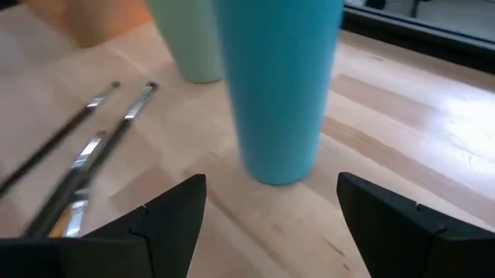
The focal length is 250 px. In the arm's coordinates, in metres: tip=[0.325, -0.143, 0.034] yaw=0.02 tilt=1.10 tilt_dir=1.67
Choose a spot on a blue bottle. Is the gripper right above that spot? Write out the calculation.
Blue bottle: at (277, 33)
Spot straight below the gripper: (281, 228)
Error right in the picture ≈ 0.005 m
Error up in the picture ≈ 0.024 m
Picture right, in the arm's axes = (cos(yaw), sin(yaw)) = (cos(0.02), sin(0.02)) = (1.000, 0.020)
Picture up, in the arm's axes = (-sin(yaw), cos(yaw)) = (-0.020, 1.000)
Move = error right × picture right + error up × picture up = 0.005 × (1.000, 0.020) + 0.024 × (-0.020, 1.000) = (0.005, 0.024) m
Target = tip + move = (0.325, -0.143) + (0.005, 0.024) = (0.330, -0.119) m
Length of the move = √(0.005² + 0.024²) = 0.025 m
Lined up (within 0.02 m)? 0.025 ≥ 0.02, so no
